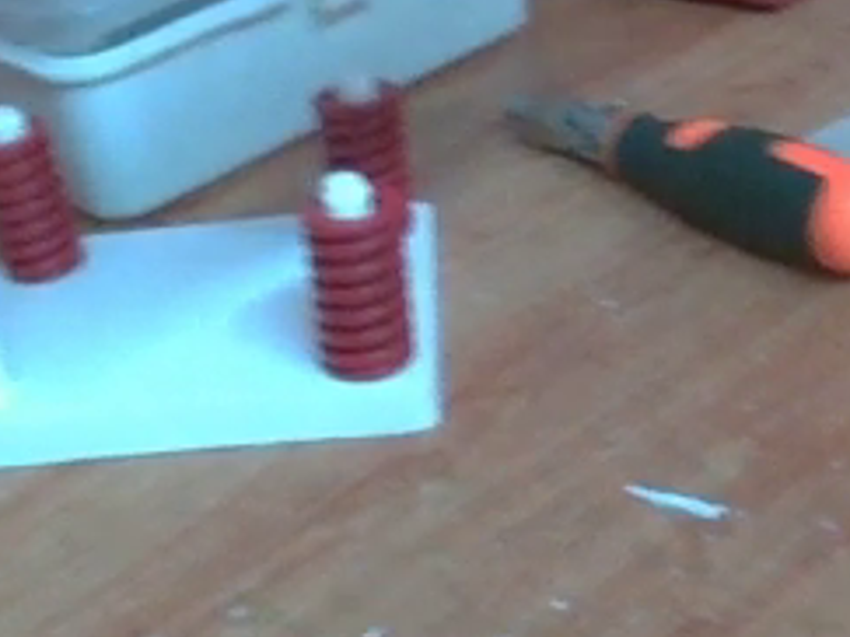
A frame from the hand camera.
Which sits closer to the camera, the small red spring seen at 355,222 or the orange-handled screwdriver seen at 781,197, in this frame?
the small red spring
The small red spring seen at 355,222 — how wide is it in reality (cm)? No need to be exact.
3 cm
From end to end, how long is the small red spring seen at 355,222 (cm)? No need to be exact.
6 cm
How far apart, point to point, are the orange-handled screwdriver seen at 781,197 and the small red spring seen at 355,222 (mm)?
150 mm
